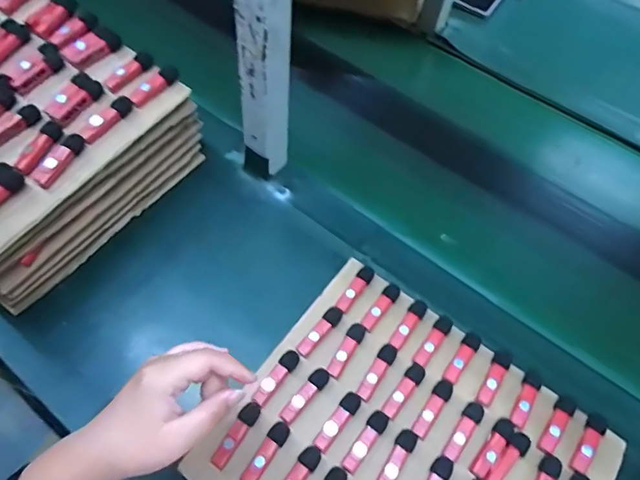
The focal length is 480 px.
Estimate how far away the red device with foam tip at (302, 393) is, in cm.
50.4
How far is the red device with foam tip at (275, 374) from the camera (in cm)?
51.4
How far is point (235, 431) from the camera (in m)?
0.48
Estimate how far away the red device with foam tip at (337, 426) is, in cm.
49.1
